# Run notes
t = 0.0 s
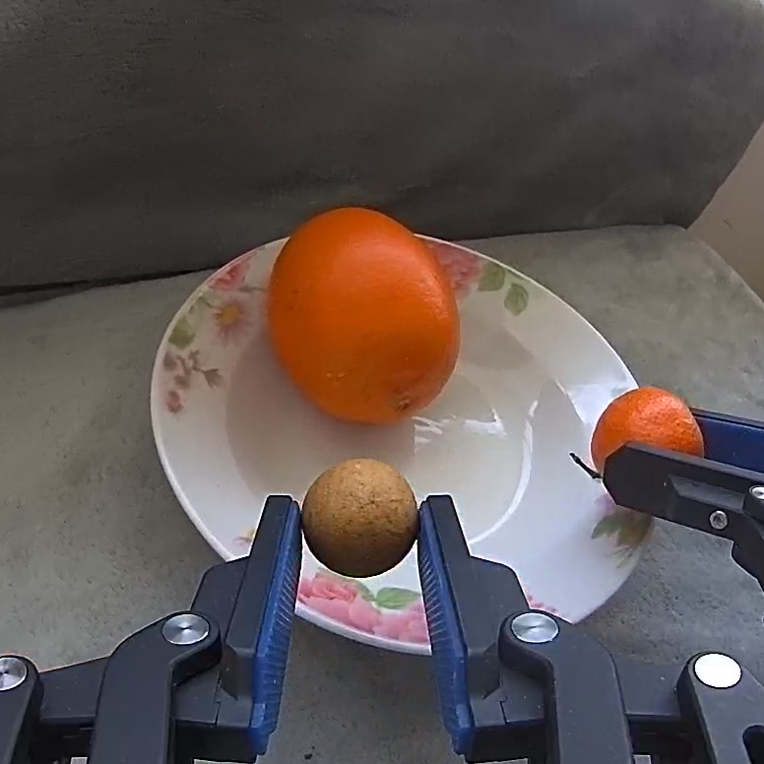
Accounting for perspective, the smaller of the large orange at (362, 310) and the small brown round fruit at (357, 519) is the small brown round fruit.
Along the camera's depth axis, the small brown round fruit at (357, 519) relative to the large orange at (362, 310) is closer.
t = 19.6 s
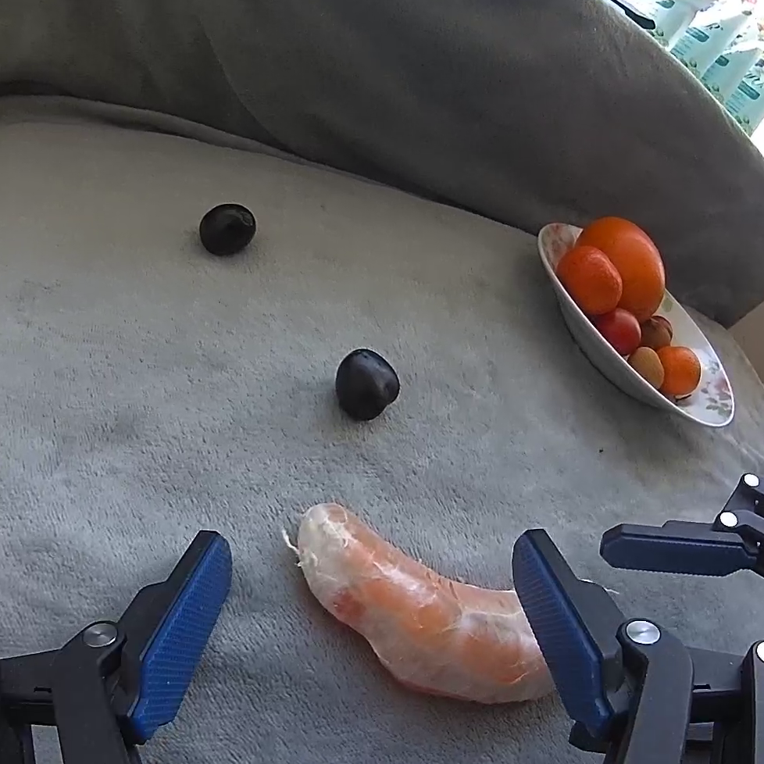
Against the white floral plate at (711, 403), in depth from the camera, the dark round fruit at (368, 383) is closer.
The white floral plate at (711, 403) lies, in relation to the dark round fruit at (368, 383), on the right side of it in the image.
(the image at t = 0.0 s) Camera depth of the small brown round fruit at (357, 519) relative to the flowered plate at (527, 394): closer.
